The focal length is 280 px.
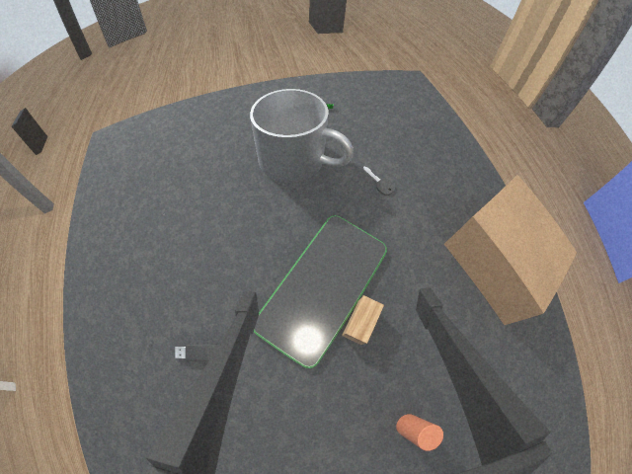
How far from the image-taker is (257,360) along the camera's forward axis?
0.801 ft

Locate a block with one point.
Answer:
[362, 320]

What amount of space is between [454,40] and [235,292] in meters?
2.772

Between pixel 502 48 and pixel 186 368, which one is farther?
pixel 502 48

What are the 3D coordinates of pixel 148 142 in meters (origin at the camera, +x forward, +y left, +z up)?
(0.356, 0.256, 0.144)

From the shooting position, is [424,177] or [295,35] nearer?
[424,177]

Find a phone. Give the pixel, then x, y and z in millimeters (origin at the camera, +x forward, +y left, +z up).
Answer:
(320, 291), at (268, -4, -54)

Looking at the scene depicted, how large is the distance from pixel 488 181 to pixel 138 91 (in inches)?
74.90

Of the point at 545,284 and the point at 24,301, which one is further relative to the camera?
the point at 24,301

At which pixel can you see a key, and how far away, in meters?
(381, 183), 0.333 meters

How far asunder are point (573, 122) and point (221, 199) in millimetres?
2859

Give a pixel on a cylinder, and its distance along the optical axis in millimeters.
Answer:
(420, 432), 173 millimeters

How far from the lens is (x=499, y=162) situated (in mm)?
1206

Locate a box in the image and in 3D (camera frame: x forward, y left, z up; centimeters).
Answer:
[513, 253], at (22.7, -19.7, -1.6)

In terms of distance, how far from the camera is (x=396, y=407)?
229mm

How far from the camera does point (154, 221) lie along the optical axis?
11.84 inches

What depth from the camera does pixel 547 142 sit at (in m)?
1.352

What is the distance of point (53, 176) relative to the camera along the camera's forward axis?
41.84 inches

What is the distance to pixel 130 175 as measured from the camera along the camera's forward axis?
329 mm

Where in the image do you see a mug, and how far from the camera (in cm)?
[294,149], 27.8 cm

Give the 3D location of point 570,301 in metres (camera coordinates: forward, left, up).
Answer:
(0.897, -1.199, -0.305)

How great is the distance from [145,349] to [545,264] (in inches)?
17.04

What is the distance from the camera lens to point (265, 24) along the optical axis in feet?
5.711
